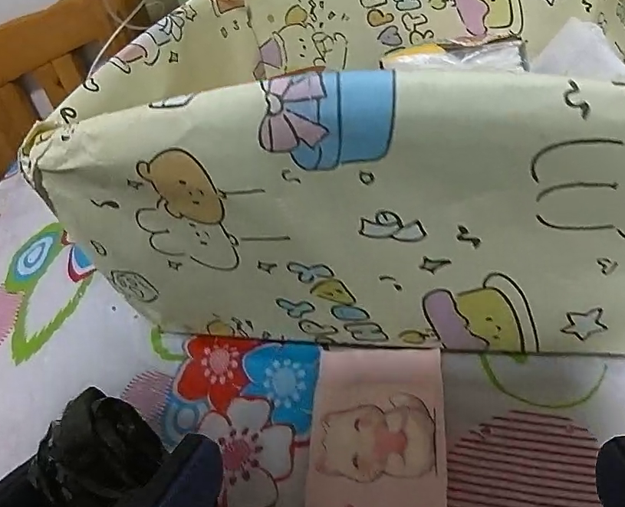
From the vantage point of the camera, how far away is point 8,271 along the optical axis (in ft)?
0.885

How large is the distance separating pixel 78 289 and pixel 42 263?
0.055m

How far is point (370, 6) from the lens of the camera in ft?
0.675

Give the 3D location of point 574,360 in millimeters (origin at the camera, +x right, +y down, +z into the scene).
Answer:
(86, 34, 135)

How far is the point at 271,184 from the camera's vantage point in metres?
0.106

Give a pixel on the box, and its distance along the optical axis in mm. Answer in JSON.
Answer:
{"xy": [413, 210], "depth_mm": 105}

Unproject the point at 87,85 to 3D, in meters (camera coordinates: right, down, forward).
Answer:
(-0.081, -0.060, 0.146)

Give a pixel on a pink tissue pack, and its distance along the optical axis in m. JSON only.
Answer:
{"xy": [379, 497], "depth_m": 0.116}

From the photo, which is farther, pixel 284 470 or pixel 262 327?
pixel 262 327

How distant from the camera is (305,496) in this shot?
0.398 feet

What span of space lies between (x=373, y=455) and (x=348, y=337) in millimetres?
40

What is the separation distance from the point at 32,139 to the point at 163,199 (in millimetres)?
50

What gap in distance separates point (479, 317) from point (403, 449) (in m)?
0.044

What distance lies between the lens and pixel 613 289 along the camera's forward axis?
0.106 meters

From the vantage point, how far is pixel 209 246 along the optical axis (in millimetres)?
131

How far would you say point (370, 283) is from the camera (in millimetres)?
127

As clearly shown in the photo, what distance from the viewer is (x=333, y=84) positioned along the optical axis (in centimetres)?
8.8

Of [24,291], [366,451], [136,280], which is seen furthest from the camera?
[24,291]

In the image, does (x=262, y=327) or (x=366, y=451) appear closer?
(x=366, y=451)
